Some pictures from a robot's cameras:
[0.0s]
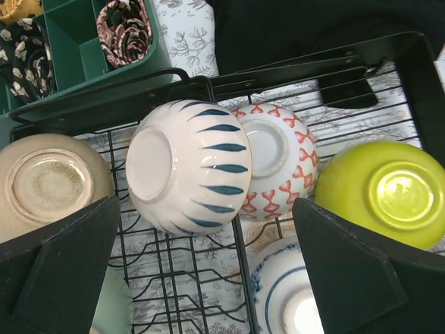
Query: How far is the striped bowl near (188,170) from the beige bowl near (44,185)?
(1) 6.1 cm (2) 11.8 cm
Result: 2
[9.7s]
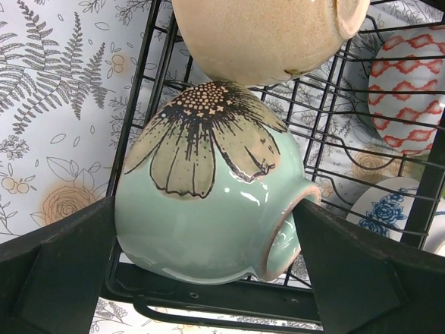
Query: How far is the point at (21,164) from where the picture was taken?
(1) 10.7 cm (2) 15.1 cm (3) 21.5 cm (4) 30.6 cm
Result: 3
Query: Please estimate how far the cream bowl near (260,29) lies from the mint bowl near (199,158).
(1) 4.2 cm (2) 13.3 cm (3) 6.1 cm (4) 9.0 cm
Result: 3
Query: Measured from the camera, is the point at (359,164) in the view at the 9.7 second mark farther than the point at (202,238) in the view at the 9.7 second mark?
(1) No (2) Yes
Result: 2
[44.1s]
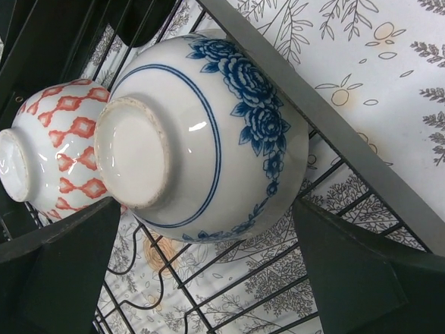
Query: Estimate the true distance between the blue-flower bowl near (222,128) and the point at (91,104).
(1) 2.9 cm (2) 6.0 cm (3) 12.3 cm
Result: 3
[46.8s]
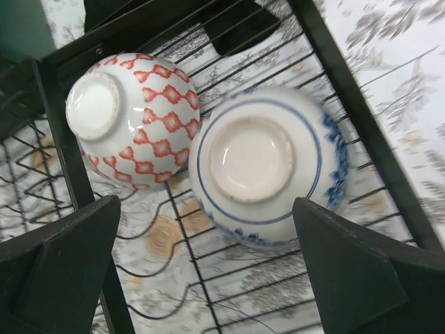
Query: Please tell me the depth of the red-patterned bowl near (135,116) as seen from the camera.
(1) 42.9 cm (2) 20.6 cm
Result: 2
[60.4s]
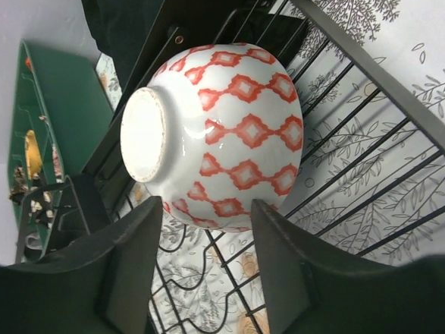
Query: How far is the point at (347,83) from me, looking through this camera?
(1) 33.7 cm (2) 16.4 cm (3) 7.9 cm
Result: 2
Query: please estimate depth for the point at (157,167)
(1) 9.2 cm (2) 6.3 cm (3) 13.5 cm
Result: 3
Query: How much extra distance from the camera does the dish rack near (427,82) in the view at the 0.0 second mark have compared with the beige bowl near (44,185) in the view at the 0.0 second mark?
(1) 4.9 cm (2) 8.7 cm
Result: 1
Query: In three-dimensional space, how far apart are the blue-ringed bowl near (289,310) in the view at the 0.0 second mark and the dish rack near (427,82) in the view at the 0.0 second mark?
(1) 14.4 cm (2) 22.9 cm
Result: 2
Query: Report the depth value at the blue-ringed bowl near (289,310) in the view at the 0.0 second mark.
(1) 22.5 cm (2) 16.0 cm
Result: 1
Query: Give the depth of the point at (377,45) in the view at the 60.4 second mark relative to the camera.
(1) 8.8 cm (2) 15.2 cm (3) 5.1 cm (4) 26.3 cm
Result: 2
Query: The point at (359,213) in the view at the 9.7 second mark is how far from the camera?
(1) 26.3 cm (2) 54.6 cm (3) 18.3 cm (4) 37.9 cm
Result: 1
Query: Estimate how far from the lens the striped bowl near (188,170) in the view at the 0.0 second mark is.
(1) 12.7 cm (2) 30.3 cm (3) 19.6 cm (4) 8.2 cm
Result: 3
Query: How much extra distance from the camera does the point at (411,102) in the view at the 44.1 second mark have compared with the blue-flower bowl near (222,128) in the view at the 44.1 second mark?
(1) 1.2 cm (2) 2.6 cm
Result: 2
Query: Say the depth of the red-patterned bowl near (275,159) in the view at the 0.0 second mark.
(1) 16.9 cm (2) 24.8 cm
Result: 2
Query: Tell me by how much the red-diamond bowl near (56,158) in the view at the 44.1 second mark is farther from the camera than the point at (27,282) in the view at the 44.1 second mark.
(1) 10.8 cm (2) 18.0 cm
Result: 1
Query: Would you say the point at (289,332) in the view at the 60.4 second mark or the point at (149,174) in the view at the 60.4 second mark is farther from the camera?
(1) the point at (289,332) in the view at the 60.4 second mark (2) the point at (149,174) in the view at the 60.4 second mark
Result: 2
